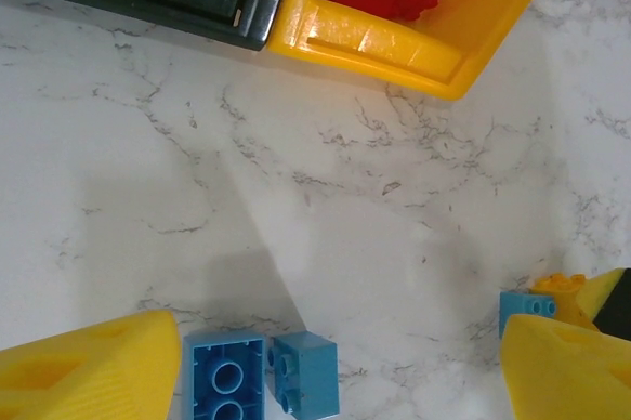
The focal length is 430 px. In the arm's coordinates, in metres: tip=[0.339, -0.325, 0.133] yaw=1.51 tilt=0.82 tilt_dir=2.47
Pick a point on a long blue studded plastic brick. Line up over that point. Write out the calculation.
Long blue studded plastic brick: pixel (224, 405)
Spot straight below the gripper: (208, 292)
Offset right in the image ≈ 0.005 m
Offset up in the image ≈ -0.047 m
Image right, in the arm's axes = (cos(yaw), sin(yaw)) = (cos(1.51), sin(1.51)) = (0.061, 0.998)
Image up, in the arm's axes = (-sin(yaw), cos(yaw)) = (-0.998, 0.061)
Move = offset right × image right + offset up × image up = 0.005 × (0.061, 0.998) + (-0.047) × (-0.998, 0.061) = (0.047, 0.002) m
Goal = tip + move = (0.339, -0.325) + (0.047, 0.002) = (0.386, -0.323) m
Distance to move = √(0.047² + 0.002²) = 0.047 m
Lined up to begin with (within 0.02 m)? 0.047 ≥ 0.02, so no
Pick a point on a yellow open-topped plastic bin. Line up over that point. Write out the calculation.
Yellow open-topped plastic bin: pixel (446, 53)
Spot straight below the gripper: (208, 292)
Offset right in the image ≈ 0.107 m
Offset up in the image ≈ 0.125 m
Image right, in the arm's axes = (cos(yaw), sin(yaw)) = (cos(1.51), sin(1.51)) = (0.061, 0.998)
Image up, in the arm's axes = (-sin(yaw), cos(yaw)) = (-0.998, 0.061)
Move = offset right × image right + offset up × image up = 0.107 × (0.061, 0.998) + 0.125 × (-0.998, 0.061) = (-0.118, 0.114) m
Goal = tip + move = (0.339, -0.325) + (-0.118, 0.114) = (0.221, -0.211) m
Distance to move = √((-0.118)² + 0.114²) = 0.164 m
Lined up to begin with (within 0.02 m)? 0.164 ≥ 0.02, so no
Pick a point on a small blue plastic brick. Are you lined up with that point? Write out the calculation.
Small blue plastic brick: pixel (305, 376)
Spot straight below the gripper: (208, 292)
Offset right in the image ≈ 0.035 m
Offset up in the image ≈ -0.035 m
Image right, in the arm's axes = (cos(yaw), sin(yaw)) = (cos(1.51), sin(1.51)) = (0.061, 0.998)
Image up, in the arm's axes = (-sin(yaw), cos(yaw)) = (-0.998, 0.061)
Move = offset right × image right + offset up × image up = 0.035 × (0.061, 0.998) + (-0.035) × (-0.998, 0.061) = (0.037, 0.033) m
Goal = tip + move = (0.339, -0.325) + (0.037, 0.033) = (0.376, -0.292) m
Distance to move = √(0.037² + 0.033²) = 0.050 m
Lined up (within 0.02 m)? 0.050 ≥ 0.02, so no
